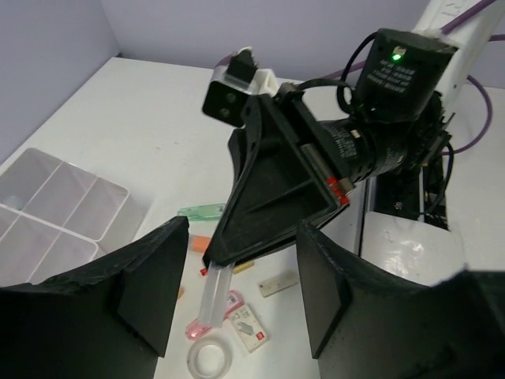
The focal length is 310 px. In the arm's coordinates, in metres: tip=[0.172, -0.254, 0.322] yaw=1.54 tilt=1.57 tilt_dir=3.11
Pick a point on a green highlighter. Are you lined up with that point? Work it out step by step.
Green highlighter: at (209, 212)
Spot straight below the gripper: (245, 257)
Error right in the picture ≈ -0.084 m
Error up in the picture ≈ 0.216 m
Picture right, in the arm's axes = (cos(yaw), sin(yaw)) = (cos(1.54), sin(1.54)) = (0.031, 1.000)
Picture up, in the arm's axes = (-sin(yaw), cos(yaw)) = (-1.000, 0.031)
Move = error right * picture right + error up * picture up = -0.084 * (0.031, 1.000) + 0.216 * (-1.000, 0.031) = (-0.219, -0.077) m
Goal = tip + move = (0.172, -0.254) + (-0.219, -0.077) = (-0.047, -0.331) m
Length of the move = sqrt((-0.219)^2 + (-0.077)^2) = 0.232 m
Lined up (within 0.02 m)? 0.232 >= 0.02, so no
